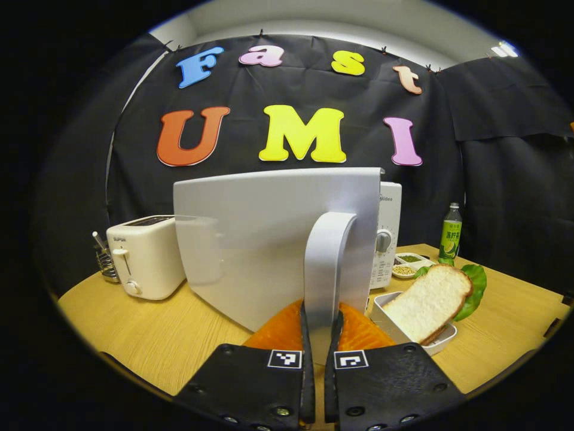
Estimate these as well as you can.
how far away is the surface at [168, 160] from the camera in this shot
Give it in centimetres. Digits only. 63
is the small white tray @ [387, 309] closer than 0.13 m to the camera No.
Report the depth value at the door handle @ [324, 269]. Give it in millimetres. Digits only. 100
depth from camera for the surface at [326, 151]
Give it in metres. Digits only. 0.71
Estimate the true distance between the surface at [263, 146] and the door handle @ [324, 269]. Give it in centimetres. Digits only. 69
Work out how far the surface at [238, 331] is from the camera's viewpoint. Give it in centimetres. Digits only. 23
